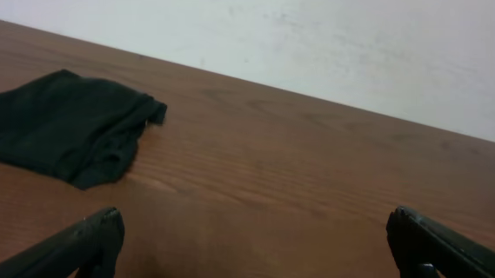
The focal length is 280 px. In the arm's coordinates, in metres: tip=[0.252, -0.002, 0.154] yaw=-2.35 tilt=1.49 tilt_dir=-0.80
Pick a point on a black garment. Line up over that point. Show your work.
Black garment: at (60, 126)
Going straight down, the gripper lands: below the picture
Offset right in the picture: about -0.183 m
Offset up in the picture: about 0.198 m
Picture right, in the arm's axes = (cos(yaw), sin(yaw)) = (cos(-2.35), sin(-2.35)) = (-0.703, -0.711)
Picture up, in the arm's axes = (-sin(yaw), cos(yaw)) = (0.711, -0.703)
Move = offset right * picture right + offset up * picture up = -0.183 * (-0.703, -0.711) + 0.198 * (0.711, -0.703) = (0.269, -0.009) m
Target = tip + move = (0.252, -0.002) + (0.269, -0.009) = (0.521, -0.011) m
Distance to move = sqrt(0.269^2 + (-0.009)^2) = 0.269 m
Lined up before the move (within 0.02 m)? 0.269 >= 0.02, so no
